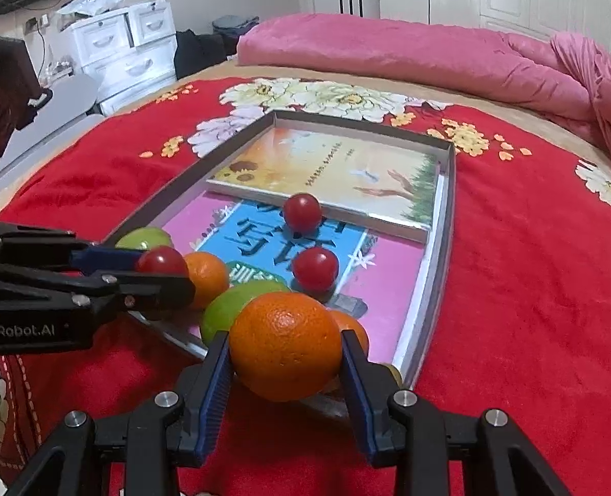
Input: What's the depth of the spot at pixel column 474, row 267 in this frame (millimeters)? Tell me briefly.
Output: 209 millimetres, roughly.
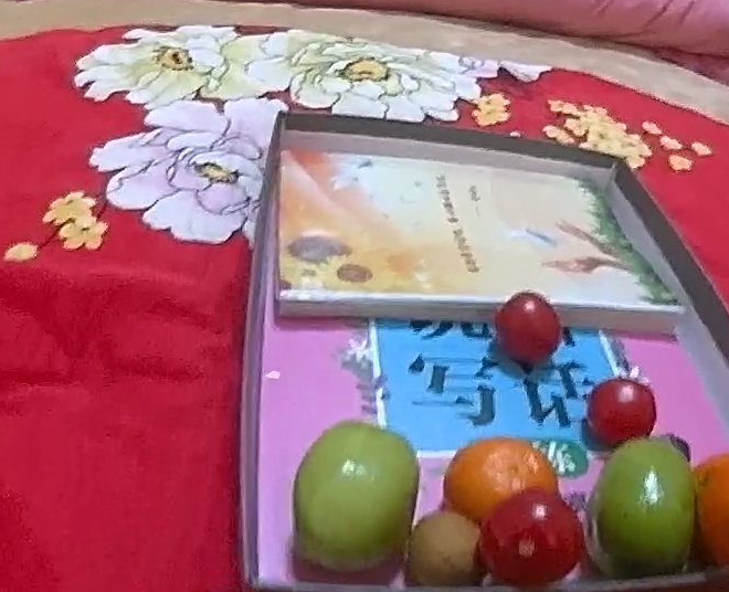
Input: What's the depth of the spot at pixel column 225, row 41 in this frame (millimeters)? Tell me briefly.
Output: 521 millimetres, roughly.
